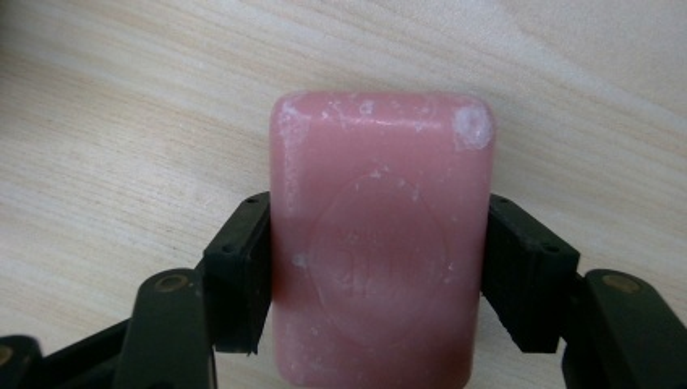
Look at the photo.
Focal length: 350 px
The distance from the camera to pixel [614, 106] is 4.1 inches.
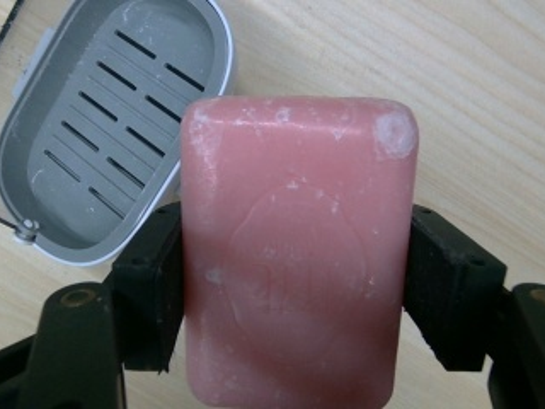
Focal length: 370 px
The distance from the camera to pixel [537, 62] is 7.8 inches.
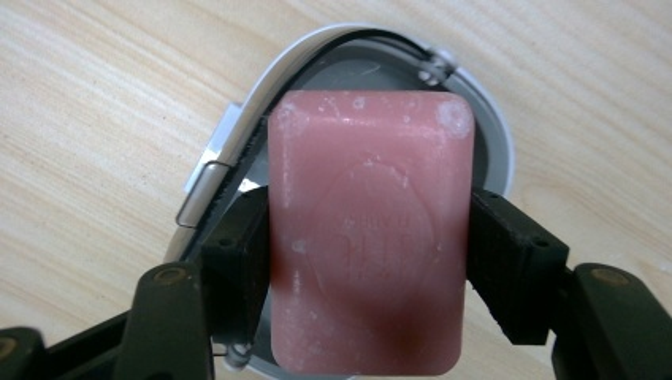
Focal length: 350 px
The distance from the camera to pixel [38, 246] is 6.9 inches.
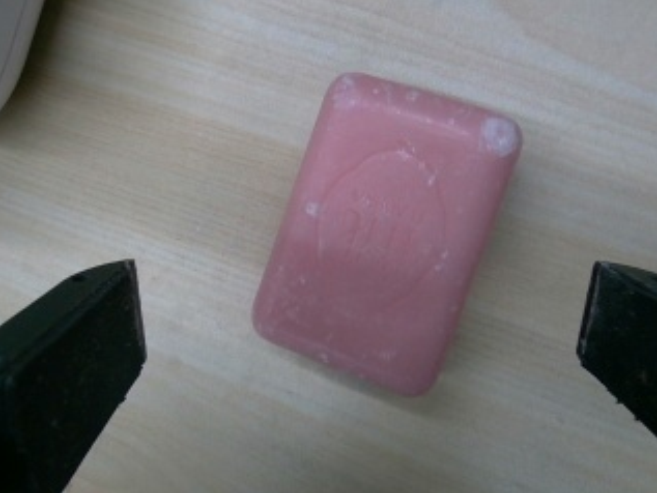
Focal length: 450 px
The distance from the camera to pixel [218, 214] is 6.1 inches.
